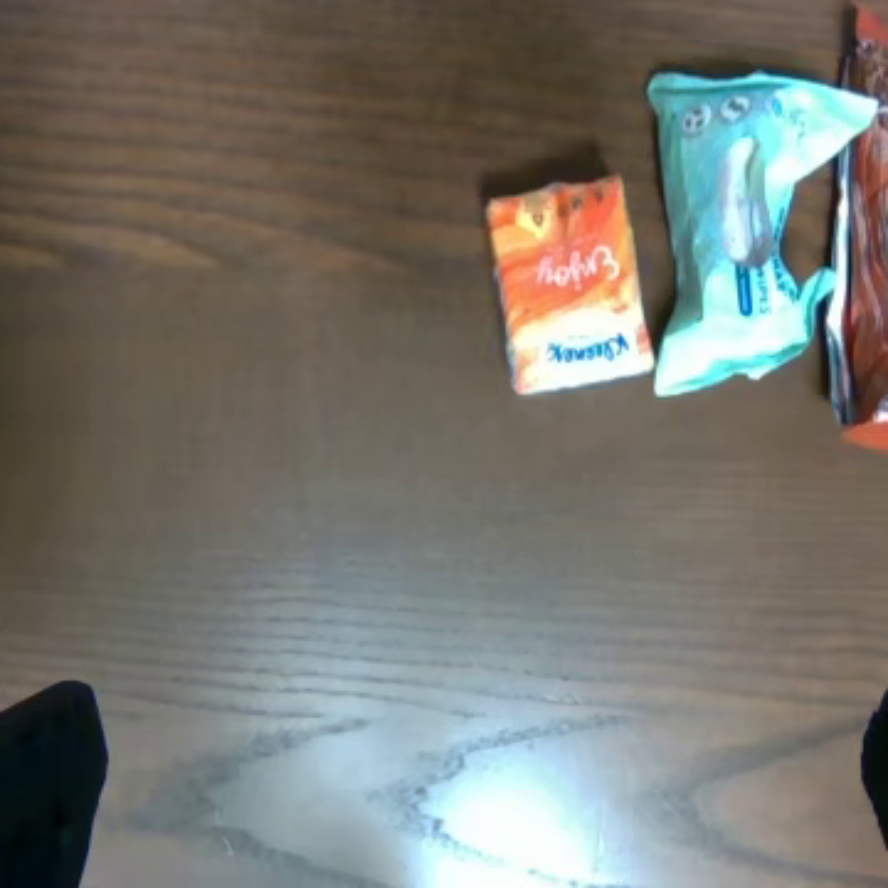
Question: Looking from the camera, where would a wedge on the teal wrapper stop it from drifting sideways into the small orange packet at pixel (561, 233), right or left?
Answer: left

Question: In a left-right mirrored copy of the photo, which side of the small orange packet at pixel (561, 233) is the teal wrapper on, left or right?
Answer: left

